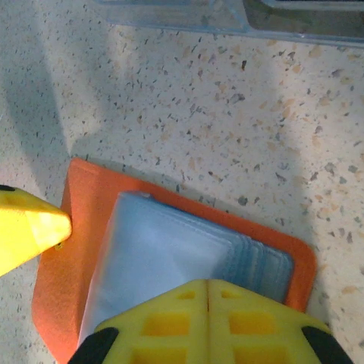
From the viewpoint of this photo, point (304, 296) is 8cm away.
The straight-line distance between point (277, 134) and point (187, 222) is 4cm.
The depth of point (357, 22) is 7cm.
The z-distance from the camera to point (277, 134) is 9cm.
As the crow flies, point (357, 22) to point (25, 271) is 23cm.
